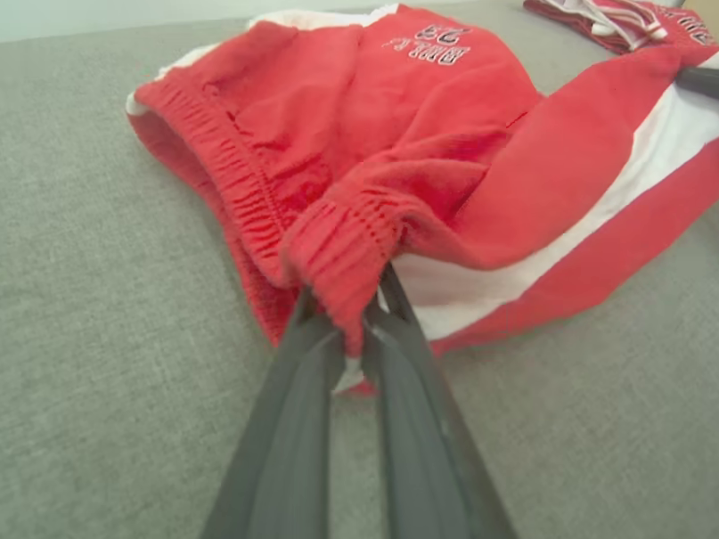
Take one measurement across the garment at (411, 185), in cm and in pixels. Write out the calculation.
Actual size ~ 25.8 cm
Opposite edges: (152, 153), (690, 221)
Size in the image = sqrt((690 - 152)**2 + (221 - 153)**2) = 542 px
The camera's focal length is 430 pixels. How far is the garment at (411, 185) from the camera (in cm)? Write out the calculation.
Distance from the camera = focal length * actual size / size in the image = 430 * 25.8 / 542 = 20.5 cm
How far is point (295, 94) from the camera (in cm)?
19.0
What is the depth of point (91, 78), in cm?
24.2
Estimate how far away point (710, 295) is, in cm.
21.2
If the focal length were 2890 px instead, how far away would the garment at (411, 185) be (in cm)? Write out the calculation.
Distance from the camera = focal length * actual size / size in the image = 2890 * 25.8 / 542 = 137.6 cm
